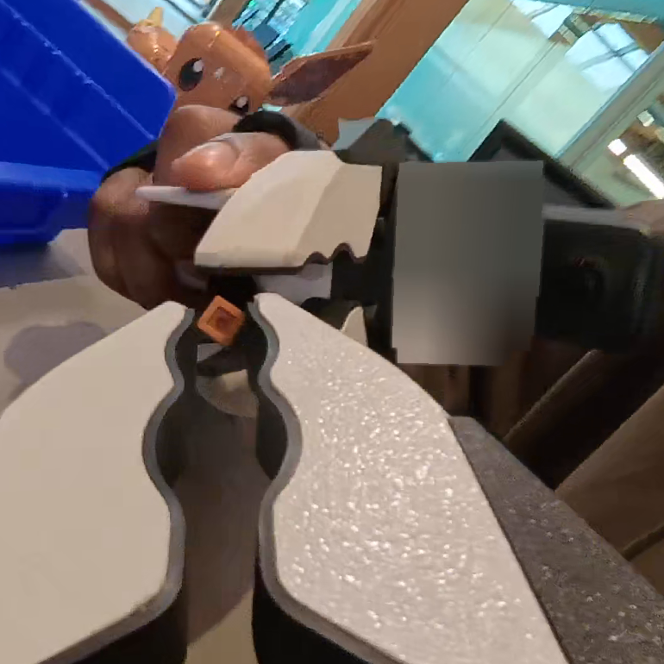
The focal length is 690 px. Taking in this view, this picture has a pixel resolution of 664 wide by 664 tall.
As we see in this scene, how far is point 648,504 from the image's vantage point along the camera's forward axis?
0.315 metres

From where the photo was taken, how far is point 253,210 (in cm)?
15.2

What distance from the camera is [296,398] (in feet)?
0.325

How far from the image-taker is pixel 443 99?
4.766m

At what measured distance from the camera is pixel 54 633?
0.063m

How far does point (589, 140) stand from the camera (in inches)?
125.99

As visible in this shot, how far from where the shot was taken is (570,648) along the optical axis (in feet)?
0.227

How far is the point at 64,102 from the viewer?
346 millimetres

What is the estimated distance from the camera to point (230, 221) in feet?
0.484
